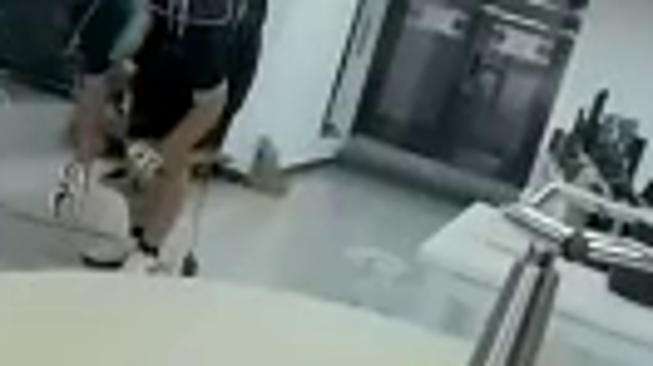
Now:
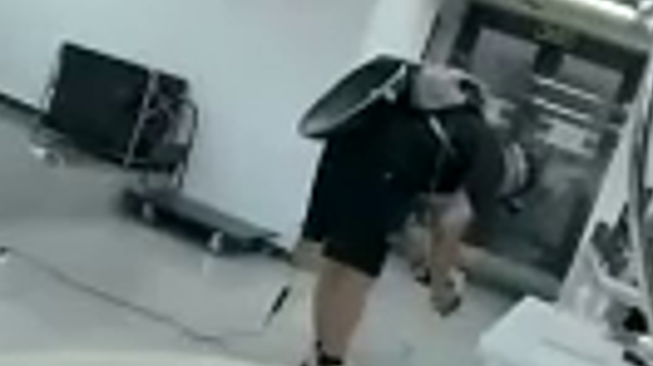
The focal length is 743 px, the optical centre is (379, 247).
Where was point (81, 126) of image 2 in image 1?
[24, 60]
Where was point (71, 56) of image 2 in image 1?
out of view
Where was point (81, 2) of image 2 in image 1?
out of view
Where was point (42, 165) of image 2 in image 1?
out of view
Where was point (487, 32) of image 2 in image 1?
out of view
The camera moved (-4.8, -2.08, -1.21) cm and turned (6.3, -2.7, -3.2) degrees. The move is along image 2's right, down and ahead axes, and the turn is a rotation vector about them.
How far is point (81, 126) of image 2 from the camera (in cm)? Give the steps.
In image 1: (24, 60)
Lens distortion: too large to triangulate
Depth by eye ≈ 484.6 cm
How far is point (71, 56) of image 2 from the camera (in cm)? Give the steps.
In image 1: out of view, so can't triangulate
Depth by eye ≈ 484.4 cm
